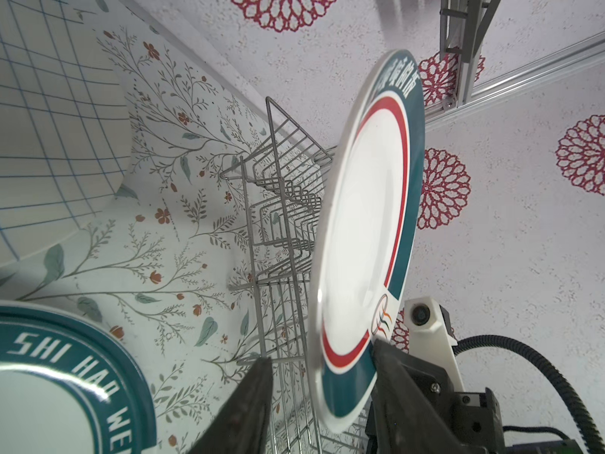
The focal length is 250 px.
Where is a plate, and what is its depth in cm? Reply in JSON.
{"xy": [368, 215], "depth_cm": 15.3}
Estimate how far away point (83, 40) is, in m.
0.228
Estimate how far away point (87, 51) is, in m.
0.229
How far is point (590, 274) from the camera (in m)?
0.528
